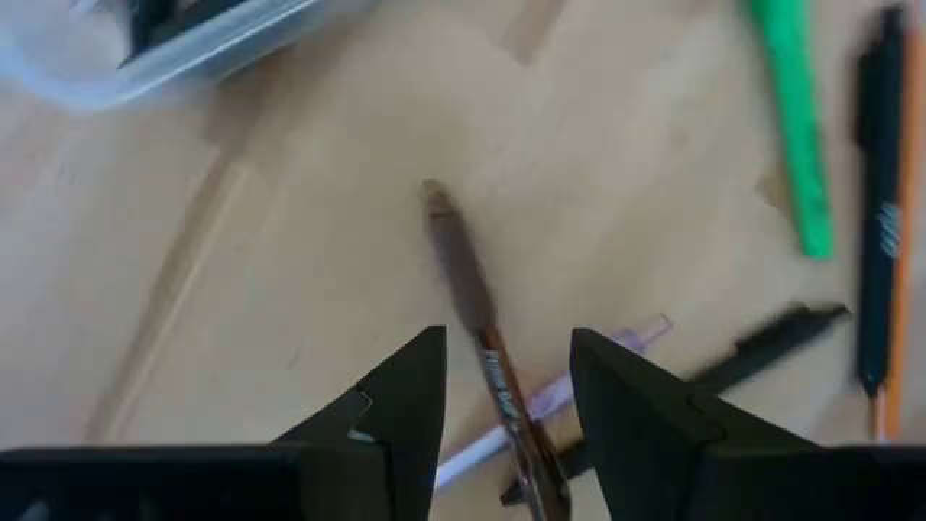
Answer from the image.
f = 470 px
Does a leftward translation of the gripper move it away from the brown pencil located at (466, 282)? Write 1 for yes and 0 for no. 0
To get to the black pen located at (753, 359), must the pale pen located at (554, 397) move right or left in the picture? right
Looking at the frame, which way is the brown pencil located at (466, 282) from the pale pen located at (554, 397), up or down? up
